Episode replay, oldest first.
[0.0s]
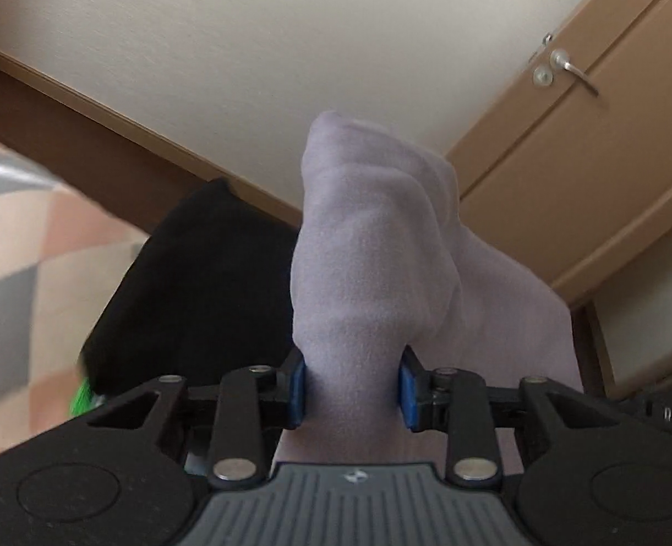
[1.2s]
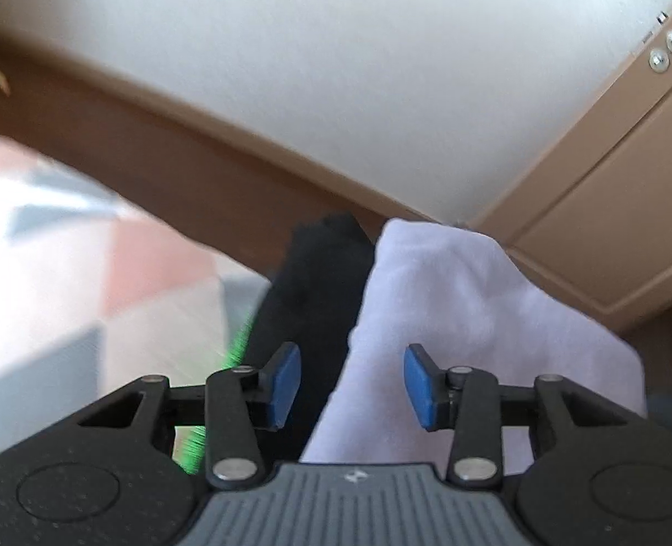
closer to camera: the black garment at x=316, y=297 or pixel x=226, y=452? pixel x=226, y=452
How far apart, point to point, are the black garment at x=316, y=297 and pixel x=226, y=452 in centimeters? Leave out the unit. 17.5
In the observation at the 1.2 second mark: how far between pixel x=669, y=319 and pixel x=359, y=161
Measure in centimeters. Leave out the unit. 187.3
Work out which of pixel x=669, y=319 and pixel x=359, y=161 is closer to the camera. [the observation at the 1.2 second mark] pixel x=359, y=161
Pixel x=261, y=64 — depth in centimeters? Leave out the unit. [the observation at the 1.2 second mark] 99.6
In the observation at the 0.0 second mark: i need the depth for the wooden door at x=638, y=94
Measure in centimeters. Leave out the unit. 72.6
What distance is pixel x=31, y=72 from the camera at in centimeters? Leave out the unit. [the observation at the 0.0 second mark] 105.1
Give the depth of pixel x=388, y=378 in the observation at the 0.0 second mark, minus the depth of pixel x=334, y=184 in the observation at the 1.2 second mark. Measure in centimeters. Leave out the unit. -115.5
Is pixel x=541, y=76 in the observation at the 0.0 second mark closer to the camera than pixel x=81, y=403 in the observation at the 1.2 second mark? No.
